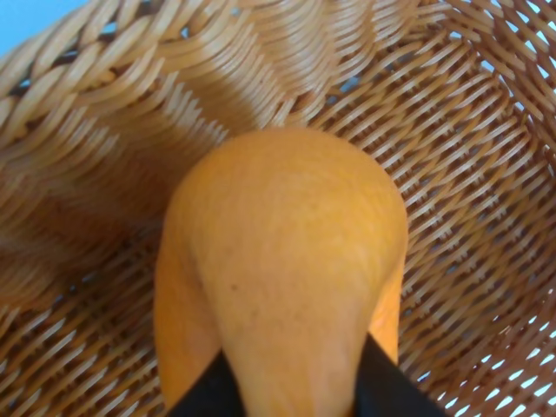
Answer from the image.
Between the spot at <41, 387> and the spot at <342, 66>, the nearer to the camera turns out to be the spot at <41, 387>.
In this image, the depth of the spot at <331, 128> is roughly 19.1 centimetres.
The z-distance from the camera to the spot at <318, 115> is 19.1 centimetres.
